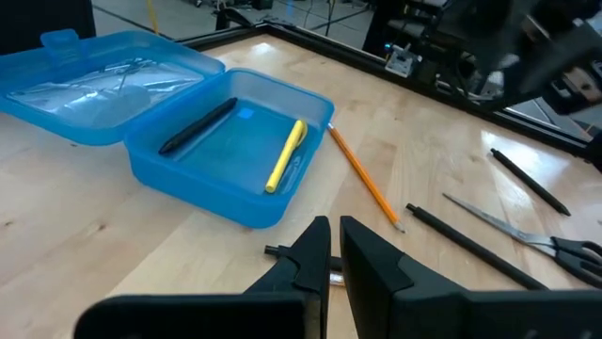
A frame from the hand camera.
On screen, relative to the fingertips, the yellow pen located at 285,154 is higher.
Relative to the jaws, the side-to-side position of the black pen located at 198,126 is 12 cm left.
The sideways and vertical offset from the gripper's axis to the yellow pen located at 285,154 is 3 cm left and 3 cm down.
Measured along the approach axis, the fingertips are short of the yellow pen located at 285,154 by 18 cm.
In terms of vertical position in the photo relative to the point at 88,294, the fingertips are further up.
